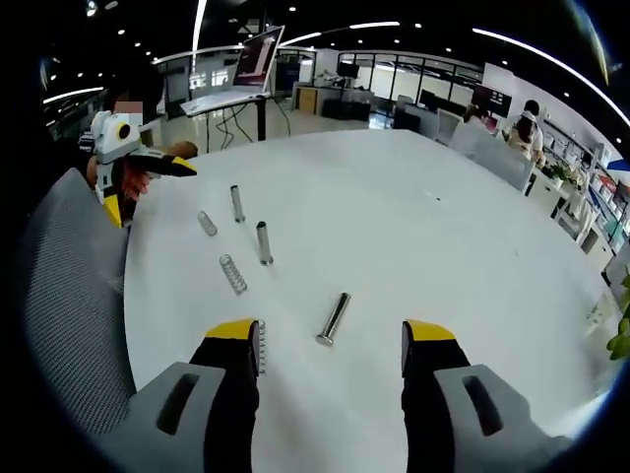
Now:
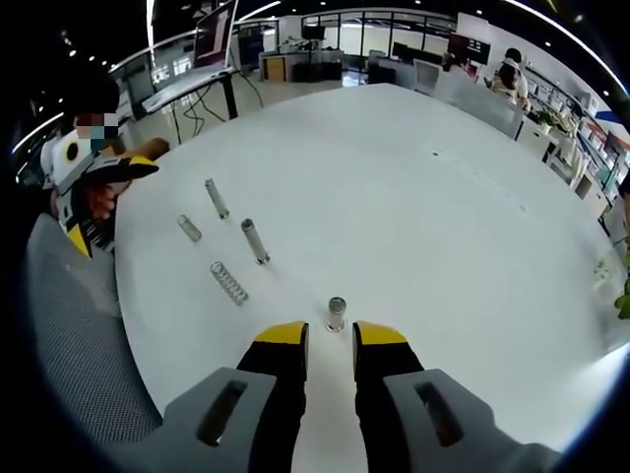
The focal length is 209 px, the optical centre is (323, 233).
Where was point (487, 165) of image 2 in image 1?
[490, 213]
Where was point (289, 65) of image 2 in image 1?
[321, 99]
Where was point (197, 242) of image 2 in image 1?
[212, 237]
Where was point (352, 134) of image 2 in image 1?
[367, 172]
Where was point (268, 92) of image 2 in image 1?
[297, 121]
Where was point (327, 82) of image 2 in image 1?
[354, 121]
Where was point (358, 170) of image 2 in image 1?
[366, 204]
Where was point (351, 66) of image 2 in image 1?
[379, 109]
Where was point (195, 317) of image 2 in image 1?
[195, 297]
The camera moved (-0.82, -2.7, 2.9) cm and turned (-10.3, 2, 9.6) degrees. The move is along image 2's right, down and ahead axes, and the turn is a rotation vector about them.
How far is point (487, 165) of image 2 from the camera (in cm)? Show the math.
Match in image 1: (490, 213)
Lens distortion: too large to triangulate
Depth ≈ 36.8 cm
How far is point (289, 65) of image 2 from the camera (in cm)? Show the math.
Match in image 1: (321, 99)
Lens distortion: too large to triangulate
Depth ≈ 318.3 cm
